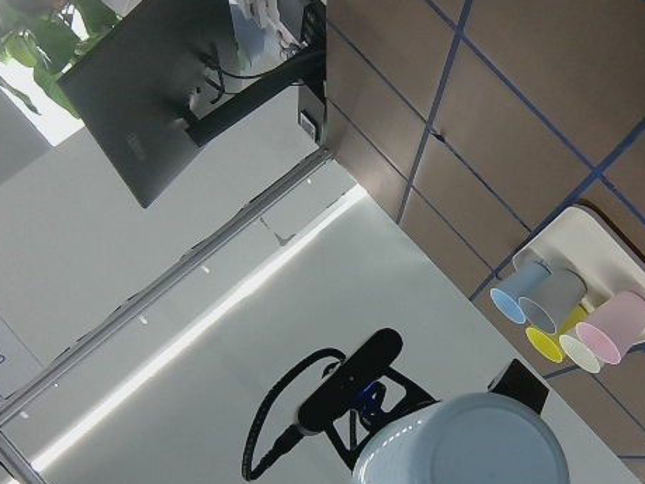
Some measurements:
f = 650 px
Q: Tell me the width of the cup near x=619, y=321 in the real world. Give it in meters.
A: 0.067 meters.
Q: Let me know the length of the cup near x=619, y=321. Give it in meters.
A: 0.098 meters.
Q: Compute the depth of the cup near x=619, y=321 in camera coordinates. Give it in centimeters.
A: 89.3 centimeters.
